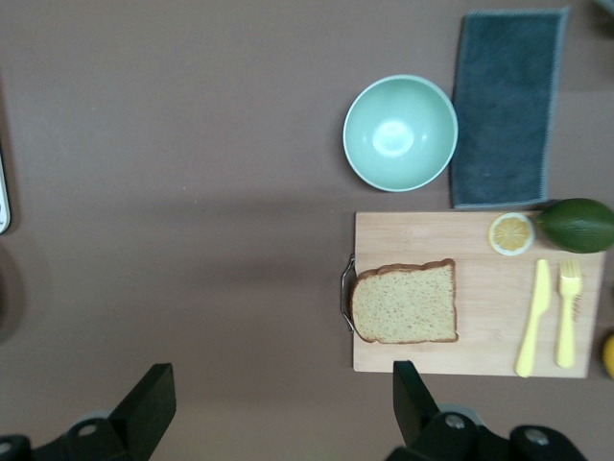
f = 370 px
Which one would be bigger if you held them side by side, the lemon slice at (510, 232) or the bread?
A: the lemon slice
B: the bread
B
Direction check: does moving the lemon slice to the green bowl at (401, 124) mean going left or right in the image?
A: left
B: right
A
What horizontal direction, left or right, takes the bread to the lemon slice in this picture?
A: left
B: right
B
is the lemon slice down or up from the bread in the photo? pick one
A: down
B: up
B
